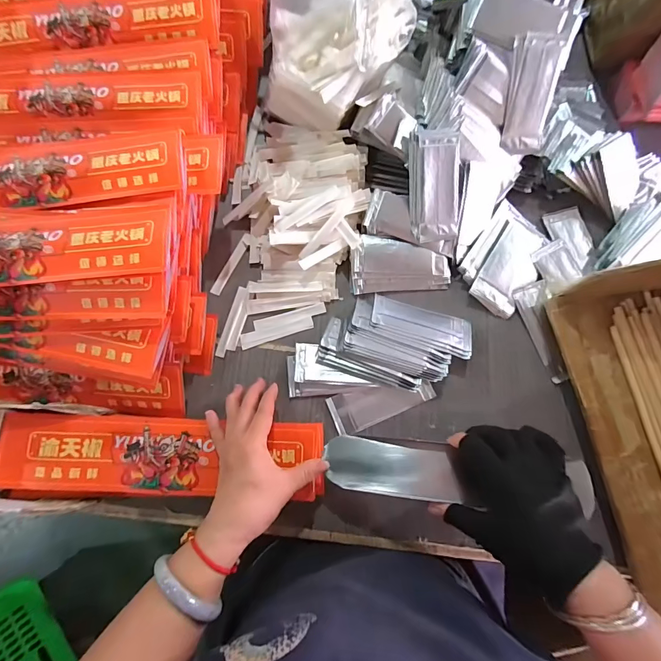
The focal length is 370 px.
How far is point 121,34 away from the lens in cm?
40.8

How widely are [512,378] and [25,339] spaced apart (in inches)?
21.87

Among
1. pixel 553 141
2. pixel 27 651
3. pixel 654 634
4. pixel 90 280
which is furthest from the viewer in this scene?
pixel 27 651

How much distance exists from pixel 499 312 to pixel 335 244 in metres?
0.22

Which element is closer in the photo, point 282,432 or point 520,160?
point 282,432

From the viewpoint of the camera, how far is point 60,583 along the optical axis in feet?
3.12

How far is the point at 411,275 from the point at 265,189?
212 millimetres

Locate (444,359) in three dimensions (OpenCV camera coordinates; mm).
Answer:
(132, 32, 440)

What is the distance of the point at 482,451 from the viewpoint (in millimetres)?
349

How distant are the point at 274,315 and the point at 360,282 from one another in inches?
4.59

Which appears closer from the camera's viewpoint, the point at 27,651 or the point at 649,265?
the point at 649,265

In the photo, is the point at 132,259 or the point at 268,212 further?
the point at 268,212

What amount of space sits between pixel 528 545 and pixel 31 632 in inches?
46.71

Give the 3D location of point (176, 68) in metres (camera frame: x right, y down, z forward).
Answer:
(-0.181, -0.306, 0.409)

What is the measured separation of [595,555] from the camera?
1.015 feet

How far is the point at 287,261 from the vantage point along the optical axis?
46.1cm

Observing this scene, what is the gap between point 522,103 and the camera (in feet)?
1.44

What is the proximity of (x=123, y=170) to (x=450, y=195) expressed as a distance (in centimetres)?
37.7

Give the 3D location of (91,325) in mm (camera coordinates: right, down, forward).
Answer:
(-252, -5, 378)

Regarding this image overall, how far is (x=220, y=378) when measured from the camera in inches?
17.64

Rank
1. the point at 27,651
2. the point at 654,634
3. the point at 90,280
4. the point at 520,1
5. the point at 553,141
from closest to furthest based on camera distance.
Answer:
the point at 654,634 < the point at 90,280 < the point at 520,1 < the point at 553,141 < the point at 27,651

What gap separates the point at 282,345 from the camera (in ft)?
1.49

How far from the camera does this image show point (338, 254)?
46.4cm
